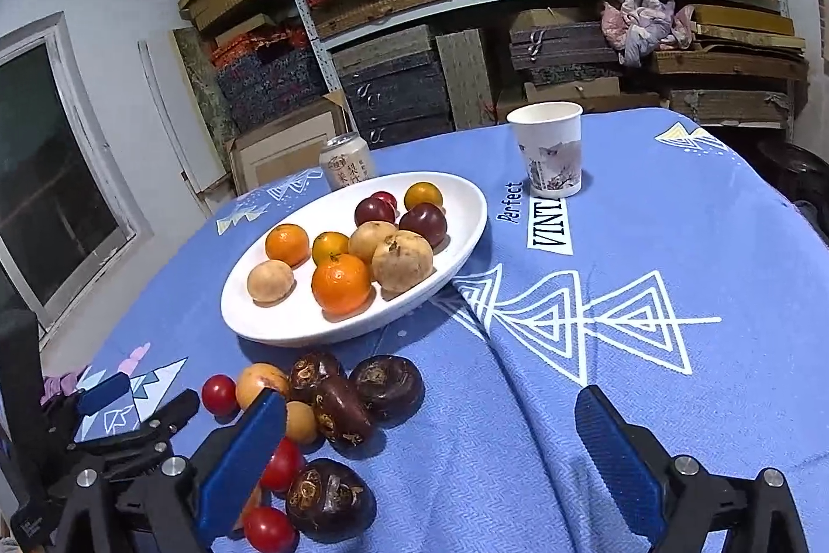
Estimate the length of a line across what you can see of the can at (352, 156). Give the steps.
Actual size ≈ 6.3 cm
Edges: (321, 168), (370, 151)
Apparent size = sqrt((370 - 321)^2 + (168 - 151)^2) = 52 px
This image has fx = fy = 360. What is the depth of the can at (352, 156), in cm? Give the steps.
Distance from the camera = focal length * actual size / apparent size = 360 * 6.3 / 52 = 43.6 cm
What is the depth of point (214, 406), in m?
0.217
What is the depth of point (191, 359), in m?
0.300
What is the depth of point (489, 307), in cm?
23.1
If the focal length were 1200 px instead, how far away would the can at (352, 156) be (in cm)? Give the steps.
Distance from the camera = focal length * actual size / apparent size = 1200 * 6.3 / 52 = 145.4 cm
